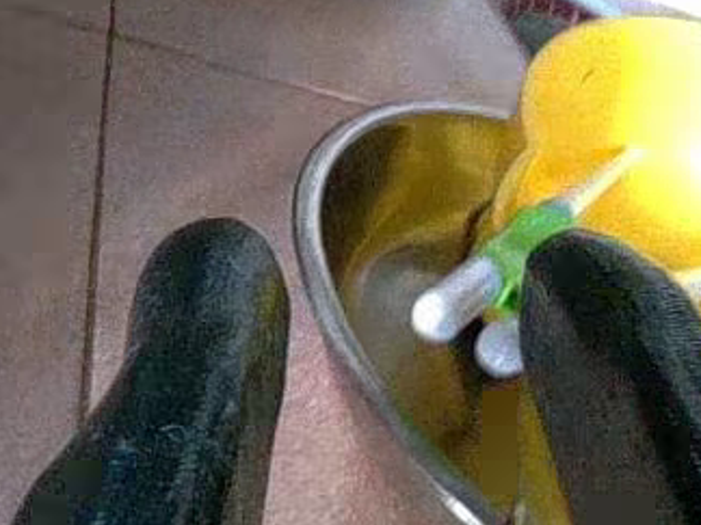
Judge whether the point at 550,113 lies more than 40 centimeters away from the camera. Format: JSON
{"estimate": false}
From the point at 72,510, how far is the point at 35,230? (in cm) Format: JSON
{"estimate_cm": 13.7}
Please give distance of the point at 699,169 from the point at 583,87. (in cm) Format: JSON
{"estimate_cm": 4.6}
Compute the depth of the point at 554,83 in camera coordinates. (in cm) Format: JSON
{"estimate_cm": 22.0}
